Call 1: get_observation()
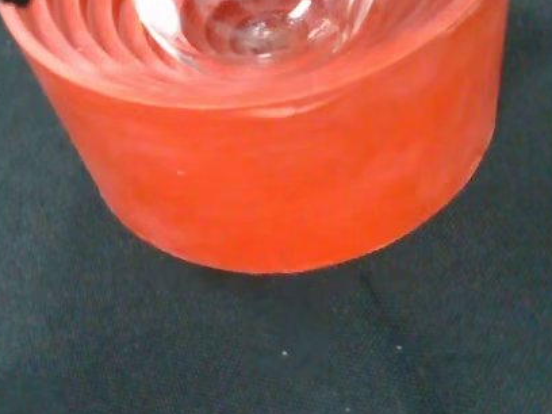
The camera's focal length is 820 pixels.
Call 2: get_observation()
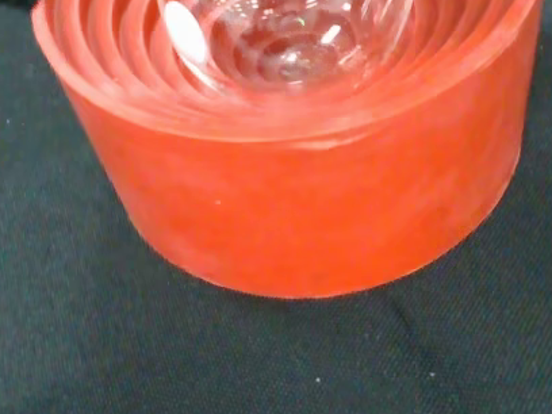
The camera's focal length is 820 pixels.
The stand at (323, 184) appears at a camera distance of 5.3 inches.
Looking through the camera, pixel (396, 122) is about 5.0 inches away.
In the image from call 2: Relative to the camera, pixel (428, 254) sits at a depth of 6.4 inches.
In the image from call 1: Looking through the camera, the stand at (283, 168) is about 5.3 inches away.
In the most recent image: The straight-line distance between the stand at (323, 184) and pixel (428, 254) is 1.5 inches.
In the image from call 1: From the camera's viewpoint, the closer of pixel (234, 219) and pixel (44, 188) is pixel (234, 219).
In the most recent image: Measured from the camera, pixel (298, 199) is 5.4 inches away.
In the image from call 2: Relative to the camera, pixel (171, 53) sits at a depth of 6.3 inches.
